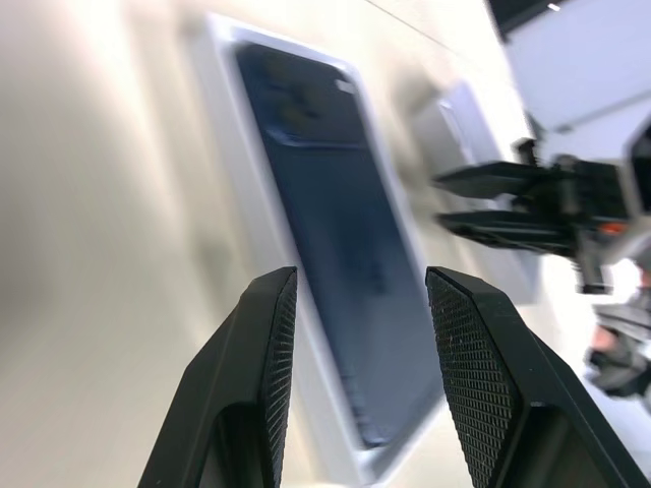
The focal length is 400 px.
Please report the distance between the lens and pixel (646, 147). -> The depth is 20.0 centimeters.
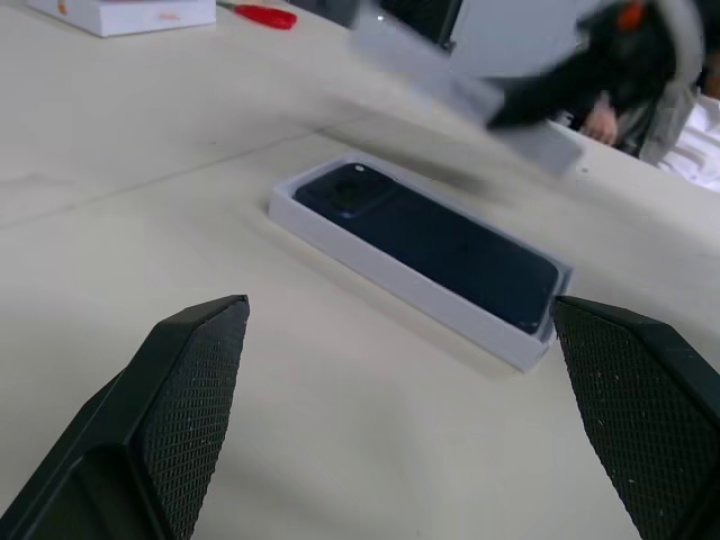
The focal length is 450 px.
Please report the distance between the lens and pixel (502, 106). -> The depth is 30.6 centimeters.
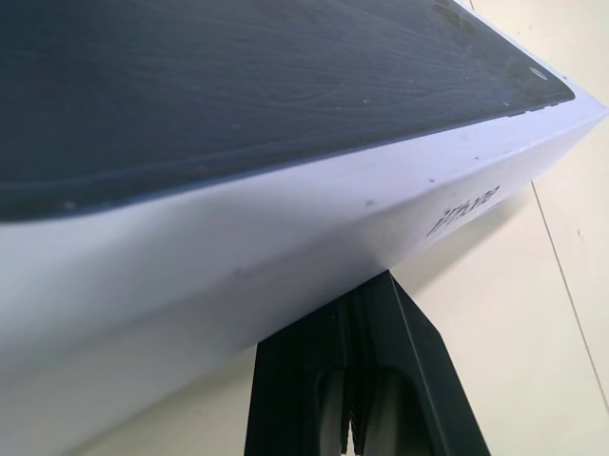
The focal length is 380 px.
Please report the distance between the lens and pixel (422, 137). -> The depth is 7.1 centimeters.
